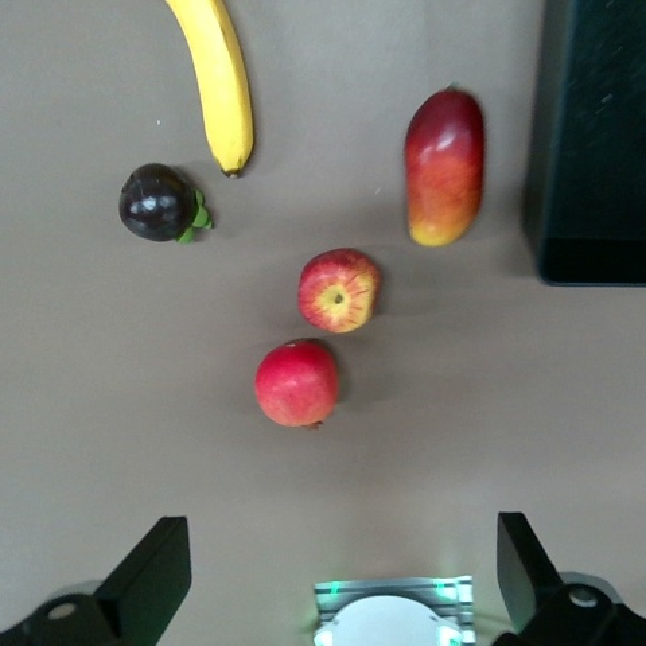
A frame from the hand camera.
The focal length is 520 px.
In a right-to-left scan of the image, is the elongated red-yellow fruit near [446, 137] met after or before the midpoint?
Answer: Before
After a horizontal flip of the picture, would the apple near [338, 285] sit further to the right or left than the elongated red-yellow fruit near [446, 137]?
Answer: Right
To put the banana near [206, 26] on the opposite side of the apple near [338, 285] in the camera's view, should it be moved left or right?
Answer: Right
